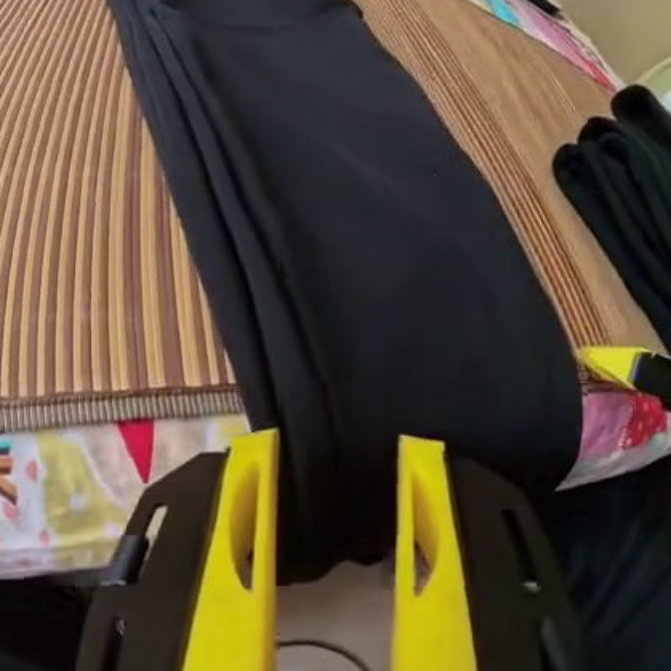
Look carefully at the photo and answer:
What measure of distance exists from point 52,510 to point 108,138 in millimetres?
239

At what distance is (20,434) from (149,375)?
69mm

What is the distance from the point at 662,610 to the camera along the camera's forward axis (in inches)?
13.49

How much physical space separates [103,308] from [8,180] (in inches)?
4.57

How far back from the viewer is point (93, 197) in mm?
253

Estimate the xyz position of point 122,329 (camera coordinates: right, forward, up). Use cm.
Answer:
(-10.9, 22.1, 0.7)

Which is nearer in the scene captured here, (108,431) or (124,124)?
(108,431)

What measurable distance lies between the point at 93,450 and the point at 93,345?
53mm

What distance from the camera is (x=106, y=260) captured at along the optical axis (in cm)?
23.7

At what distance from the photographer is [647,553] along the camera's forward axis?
1.268ft

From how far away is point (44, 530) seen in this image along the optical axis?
0.177 m

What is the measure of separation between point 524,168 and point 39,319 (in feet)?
1.712

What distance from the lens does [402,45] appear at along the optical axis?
55.2 cm

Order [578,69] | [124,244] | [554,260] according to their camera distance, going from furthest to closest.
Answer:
[578,69] > [554,260] > [124,244]

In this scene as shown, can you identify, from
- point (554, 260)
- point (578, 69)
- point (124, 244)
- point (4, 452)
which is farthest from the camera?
point (578, 69)

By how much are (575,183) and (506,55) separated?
0.388 m

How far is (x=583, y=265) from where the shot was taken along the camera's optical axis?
1.557 ft

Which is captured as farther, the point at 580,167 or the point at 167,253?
the point at 580,167

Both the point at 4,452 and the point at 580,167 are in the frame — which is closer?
the point at 4,452

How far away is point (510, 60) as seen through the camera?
725mm

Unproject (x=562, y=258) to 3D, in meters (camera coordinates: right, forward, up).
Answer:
(0.240, 0.456, 0.091)

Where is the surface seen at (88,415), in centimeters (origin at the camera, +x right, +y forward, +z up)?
(-11.6, 19.3, -3.3)

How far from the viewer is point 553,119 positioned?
664 mm
